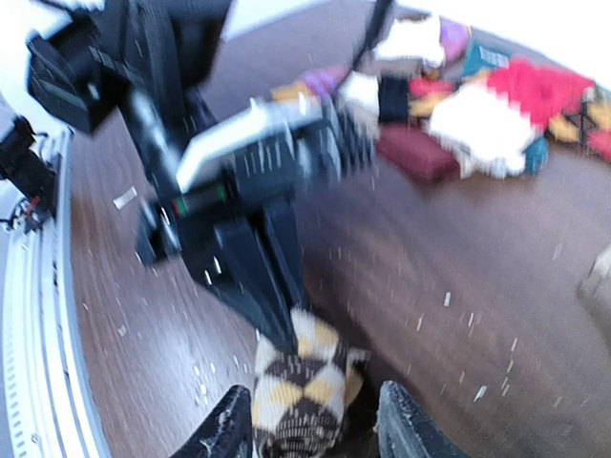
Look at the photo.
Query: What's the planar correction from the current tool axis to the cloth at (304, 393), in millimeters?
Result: 4 mm left; 40 mm down.
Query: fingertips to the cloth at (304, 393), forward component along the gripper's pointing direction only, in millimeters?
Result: 34 mm forward.
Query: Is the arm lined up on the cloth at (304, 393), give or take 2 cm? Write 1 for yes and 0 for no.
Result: 0
